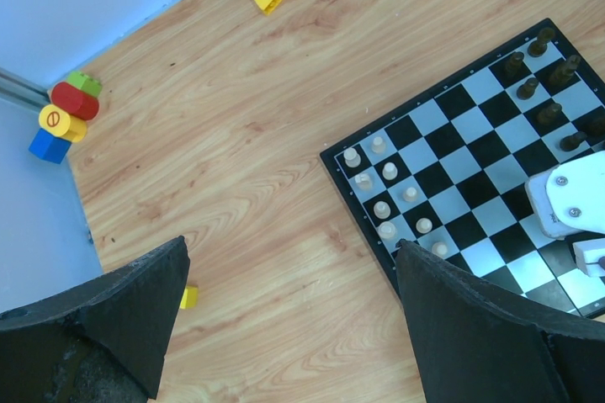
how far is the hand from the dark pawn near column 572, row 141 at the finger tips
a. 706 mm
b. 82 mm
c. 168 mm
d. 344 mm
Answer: d
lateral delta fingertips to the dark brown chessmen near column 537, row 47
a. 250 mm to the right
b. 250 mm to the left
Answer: a
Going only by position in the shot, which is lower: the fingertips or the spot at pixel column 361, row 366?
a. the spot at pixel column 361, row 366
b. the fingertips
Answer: a
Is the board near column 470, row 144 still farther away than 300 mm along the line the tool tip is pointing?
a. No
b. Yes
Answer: a
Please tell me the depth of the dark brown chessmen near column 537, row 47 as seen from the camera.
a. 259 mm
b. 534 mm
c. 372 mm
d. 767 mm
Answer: c
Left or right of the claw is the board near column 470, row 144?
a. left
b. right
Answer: b
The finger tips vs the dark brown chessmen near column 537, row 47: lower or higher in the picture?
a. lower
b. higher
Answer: a
